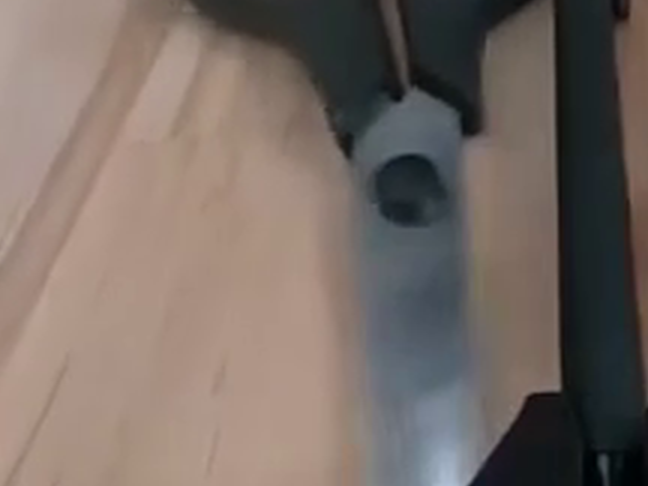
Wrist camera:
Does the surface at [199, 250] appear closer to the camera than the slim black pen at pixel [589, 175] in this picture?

nope

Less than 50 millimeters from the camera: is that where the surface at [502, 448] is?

nope

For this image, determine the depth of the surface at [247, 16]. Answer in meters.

0.189 meters

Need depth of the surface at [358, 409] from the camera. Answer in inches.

5.0 inches

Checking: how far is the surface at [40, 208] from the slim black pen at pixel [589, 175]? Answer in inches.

3.8 inches

